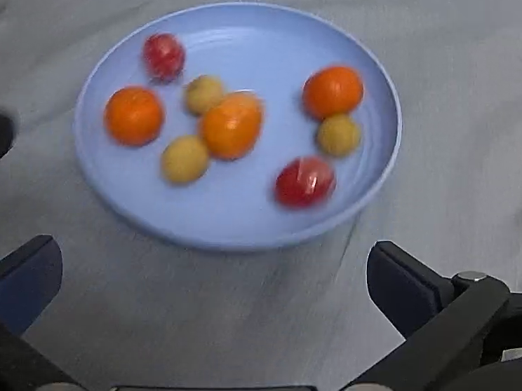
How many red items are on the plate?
Two
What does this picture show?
A round, light blue plate holding small red, orange and yellowish fruit-like items sits on a grey surface, with dark gripper fingers at the edges of the view.
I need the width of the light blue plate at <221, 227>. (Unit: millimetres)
It's about 200 millimetres across.
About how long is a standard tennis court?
A standard tennis court is about 23.8 metres (78 feet) long.
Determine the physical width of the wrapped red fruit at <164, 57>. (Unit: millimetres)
roughly 29 millimetres
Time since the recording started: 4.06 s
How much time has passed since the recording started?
4.06 s
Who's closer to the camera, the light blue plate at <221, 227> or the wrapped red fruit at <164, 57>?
Going with the light blue plate.
